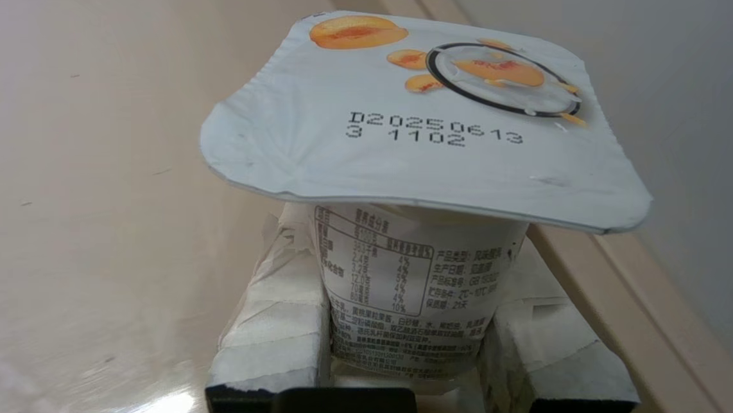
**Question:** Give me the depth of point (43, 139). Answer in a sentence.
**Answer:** The estimated depth of point (43, 139) from the camera is 13.0 centimeters.

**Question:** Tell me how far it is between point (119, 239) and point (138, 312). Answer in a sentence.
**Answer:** Taking depth into account, point (119, 239) and point (138, 312) are 2.3 centimeters apart.

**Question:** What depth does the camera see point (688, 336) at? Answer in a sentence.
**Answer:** The z-distance from the camera to point (688, 336) is 11.4 centimeters.

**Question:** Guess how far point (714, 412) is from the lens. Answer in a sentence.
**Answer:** The scene depth at point (714, 412) is 10.4 centimeters.

